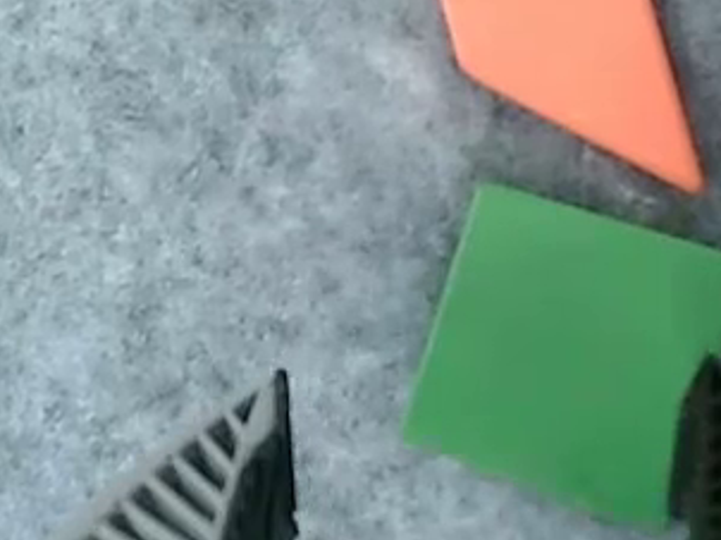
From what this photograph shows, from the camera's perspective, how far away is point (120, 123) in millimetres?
164

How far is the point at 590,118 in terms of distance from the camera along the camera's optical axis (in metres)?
0.134

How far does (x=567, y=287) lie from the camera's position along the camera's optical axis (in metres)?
0.134

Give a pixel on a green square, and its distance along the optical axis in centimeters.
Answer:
(559,347), 13.4 centimeters

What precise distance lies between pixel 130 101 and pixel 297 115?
27 mm

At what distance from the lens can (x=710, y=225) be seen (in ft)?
0.454

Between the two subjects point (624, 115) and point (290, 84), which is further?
point (290, 84)

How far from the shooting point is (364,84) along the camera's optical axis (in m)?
0.152

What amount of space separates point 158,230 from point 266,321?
0.071ft

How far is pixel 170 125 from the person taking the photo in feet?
0.529

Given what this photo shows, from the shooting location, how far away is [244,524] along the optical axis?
4.00 inches

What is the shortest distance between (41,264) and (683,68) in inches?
3.88

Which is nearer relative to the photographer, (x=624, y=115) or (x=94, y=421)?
(x=624, y=115)

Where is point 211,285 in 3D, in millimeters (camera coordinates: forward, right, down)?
(159, -22, 2)

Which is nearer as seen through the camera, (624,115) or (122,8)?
(624,115)

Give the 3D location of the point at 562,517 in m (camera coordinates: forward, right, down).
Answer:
(0.143, 0.027, 0.033)

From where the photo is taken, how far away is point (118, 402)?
0.535 feet

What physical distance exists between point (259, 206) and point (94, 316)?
0.103ft
